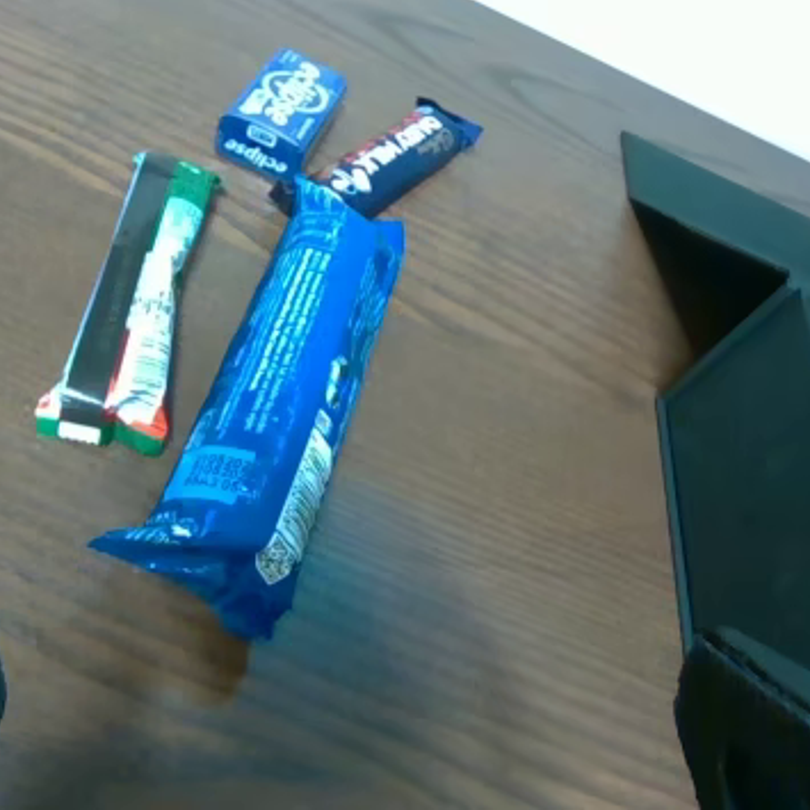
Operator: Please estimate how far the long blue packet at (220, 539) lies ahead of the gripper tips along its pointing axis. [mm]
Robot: 81 mm
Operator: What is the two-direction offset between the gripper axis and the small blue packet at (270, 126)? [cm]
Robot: left 2.8 cm / up 3.8 cm
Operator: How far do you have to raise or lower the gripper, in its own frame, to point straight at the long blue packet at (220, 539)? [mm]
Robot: down 41 mm
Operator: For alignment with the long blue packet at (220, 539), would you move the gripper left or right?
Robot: left
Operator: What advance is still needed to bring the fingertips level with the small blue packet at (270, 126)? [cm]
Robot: 27.3 cm
